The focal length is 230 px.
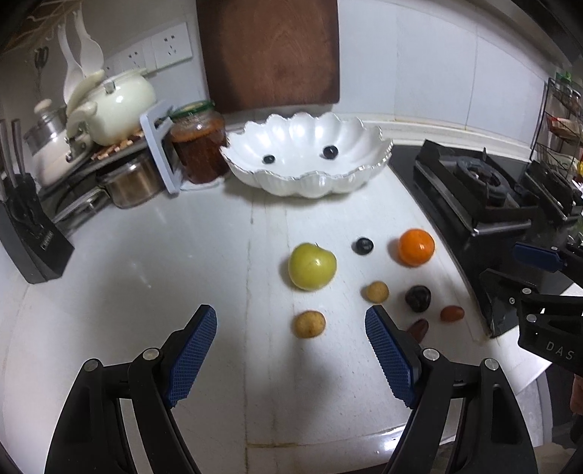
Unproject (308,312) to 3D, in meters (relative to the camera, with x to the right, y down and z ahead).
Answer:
(0.015, 0.067, 0.197)

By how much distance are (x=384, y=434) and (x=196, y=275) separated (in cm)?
26.3

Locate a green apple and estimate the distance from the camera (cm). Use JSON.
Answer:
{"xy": [312, 266], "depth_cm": 21.0}

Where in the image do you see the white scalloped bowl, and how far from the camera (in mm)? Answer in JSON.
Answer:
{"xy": [305, 178], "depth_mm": 270}

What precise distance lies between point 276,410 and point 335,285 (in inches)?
5.46

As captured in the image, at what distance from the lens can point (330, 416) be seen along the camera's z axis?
0.481ft

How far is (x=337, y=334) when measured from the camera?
20.0cm

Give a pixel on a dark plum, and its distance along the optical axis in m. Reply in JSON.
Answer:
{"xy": [417, 298], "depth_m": 0.197}

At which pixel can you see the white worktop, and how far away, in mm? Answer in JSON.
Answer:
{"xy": [142, 273], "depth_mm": 269}

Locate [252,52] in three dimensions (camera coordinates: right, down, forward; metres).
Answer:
(-0.074, -0.355, 0.337)

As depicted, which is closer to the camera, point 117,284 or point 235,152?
point 117,284

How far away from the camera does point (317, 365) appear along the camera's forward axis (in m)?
0.182

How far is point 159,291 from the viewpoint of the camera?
0.247 meters

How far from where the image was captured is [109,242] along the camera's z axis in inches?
12.73

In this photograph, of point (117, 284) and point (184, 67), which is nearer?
point (117, 284)

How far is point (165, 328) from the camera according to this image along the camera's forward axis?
0.699 ft

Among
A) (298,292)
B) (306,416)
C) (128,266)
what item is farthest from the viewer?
(128,266)

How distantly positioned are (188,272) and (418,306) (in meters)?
0.261

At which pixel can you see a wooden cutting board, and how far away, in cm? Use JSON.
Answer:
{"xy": [271, 46], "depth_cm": 33.1}

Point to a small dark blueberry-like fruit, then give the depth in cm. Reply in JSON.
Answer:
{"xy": [362, 245], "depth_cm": 25.9}

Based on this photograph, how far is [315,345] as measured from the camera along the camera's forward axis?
0.640 ft

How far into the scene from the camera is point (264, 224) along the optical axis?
1.034 ft

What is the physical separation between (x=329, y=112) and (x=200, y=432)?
558 millimetres
